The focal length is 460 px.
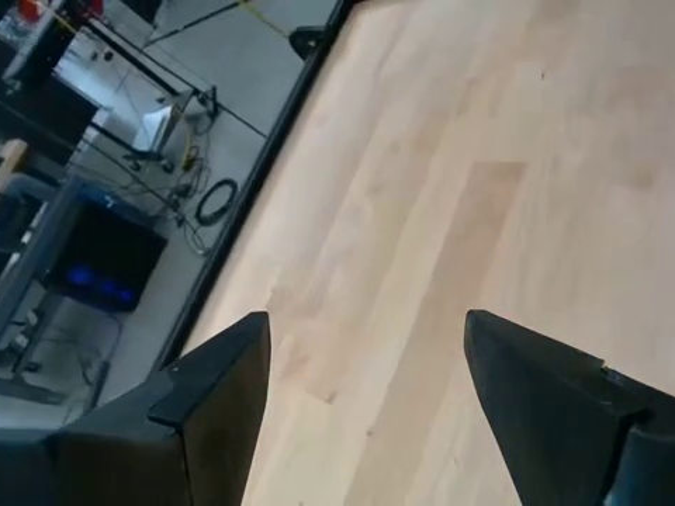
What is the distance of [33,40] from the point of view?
2.490 m

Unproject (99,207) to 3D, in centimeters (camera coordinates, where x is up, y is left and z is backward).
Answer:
(24.8, 129.7, -242.8)

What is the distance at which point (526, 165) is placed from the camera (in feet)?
1.275

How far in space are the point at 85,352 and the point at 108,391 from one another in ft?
1.677

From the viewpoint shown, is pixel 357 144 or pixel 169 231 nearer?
pixel 357 144

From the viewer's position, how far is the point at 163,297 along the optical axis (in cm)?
241.8

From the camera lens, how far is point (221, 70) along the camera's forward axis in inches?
132.30

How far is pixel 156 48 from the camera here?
4.553m

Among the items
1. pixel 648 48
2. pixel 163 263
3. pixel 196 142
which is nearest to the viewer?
pixel 648 48

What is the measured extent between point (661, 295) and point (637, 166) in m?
0.100

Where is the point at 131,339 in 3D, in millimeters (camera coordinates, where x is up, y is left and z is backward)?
(-472, 1125, -2438)

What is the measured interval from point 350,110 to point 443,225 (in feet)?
0.788

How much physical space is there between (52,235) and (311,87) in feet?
7.307

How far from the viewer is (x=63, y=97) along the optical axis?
2909 mm

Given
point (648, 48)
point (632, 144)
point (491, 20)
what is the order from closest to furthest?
point (632, 144)
point (648, 48)
point (491, 20)

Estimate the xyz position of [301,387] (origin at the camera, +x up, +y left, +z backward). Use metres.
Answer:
(-0.127, 0.034, -0.428)

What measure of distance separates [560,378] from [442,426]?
0.938ft

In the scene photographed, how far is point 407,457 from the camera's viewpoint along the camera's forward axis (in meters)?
0.338

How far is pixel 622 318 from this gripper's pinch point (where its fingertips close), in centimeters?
25.6

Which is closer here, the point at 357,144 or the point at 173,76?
the point at 357,144

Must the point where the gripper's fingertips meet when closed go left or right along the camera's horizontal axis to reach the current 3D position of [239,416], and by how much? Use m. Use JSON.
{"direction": "left", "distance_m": 0.024}

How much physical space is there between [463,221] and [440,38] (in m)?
0.257

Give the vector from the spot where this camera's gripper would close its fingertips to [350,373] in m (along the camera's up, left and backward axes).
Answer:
(-0.086, -0.005, -0.293)

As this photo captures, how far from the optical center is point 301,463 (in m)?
0.391

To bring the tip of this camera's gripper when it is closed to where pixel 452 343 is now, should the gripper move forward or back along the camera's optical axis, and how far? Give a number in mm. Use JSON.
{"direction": "forward", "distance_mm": 248}

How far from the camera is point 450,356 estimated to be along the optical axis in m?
0.353

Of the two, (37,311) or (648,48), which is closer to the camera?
(648,48)
